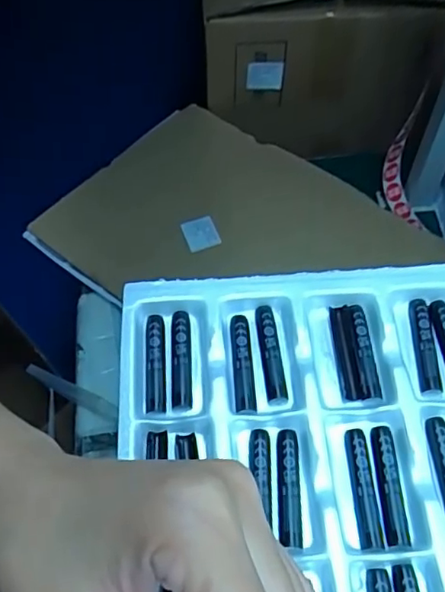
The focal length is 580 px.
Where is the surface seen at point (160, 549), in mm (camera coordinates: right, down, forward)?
(-15, 62, 133)

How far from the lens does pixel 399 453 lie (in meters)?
0.262

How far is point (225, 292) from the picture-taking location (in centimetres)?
31.1

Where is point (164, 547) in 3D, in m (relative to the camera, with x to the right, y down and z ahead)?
(-0.014, 0.061, 0.133)

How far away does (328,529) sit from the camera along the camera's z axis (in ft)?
0.786

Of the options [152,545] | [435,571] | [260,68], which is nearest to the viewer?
[152,545]

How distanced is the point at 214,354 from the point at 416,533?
124 millimetres

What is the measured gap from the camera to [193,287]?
0.313 meters

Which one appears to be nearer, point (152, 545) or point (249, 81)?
point (152, 545)

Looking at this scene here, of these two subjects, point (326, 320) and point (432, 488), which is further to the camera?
point (326, 320)

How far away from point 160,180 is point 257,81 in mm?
226

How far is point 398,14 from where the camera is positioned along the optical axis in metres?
0.852

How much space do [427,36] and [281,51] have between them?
0.650 ft

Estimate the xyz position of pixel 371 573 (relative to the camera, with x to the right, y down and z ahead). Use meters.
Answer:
(0.064, 0.118, 0.235)

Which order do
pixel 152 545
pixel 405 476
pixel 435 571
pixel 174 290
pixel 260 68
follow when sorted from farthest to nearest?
1. pixel 260 68
2. pixel 174 290
3. pixel 405 476
4. pixel 435 571
5. pixel 152 545

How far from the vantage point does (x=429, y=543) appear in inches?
9.28

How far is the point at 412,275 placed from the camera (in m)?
0.316

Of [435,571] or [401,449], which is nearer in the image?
[435,571]

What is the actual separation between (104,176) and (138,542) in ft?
2.431

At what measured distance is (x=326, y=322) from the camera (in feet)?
1.023

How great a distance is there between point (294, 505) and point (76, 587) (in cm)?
12.8

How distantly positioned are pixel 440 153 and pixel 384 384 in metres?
0.548

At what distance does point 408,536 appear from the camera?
241 mm
